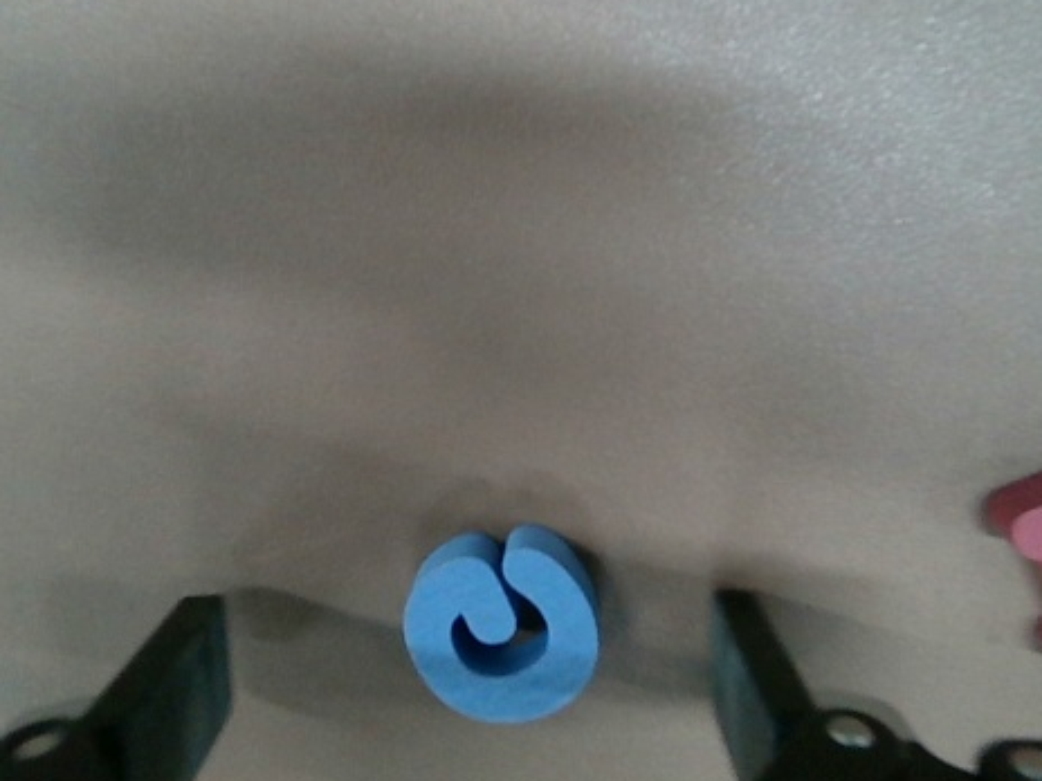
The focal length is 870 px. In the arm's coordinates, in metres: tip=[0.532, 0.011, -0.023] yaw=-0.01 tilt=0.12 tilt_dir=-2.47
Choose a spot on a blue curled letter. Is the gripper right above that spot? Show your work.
Blue curled letter: pixel (501, 625)
Spot straight below the gripper: (468, 611)
Gap right in the picture ≈ 0.009 m
Gap up in the picture ≈ 0.010 m
Picture right, in the arm's axes = (cos(yaw), sin(yaw)) = (cos(-0.01), sin(-0.01)) = (1.000, -0.010)
Picture up, in the arm's axes = (-sin(yaw), cos(yaw)) = (0.010, 1.000)
Move = gap right × picture right + gap up × picture up = 0.009 × (1.000, -0.010) + 0.010 × (0.010, 1.000) = (0.009, 0.010) m
Target = tip + move = (0.532, 0.011) + (0.009, 0.010) = (0.541, 0.021) m
Length of the move = √(0.009² + 0.010²) = 0.013 m
Lined up (within 0.02 m)? 0.013 < 0.02, so yes
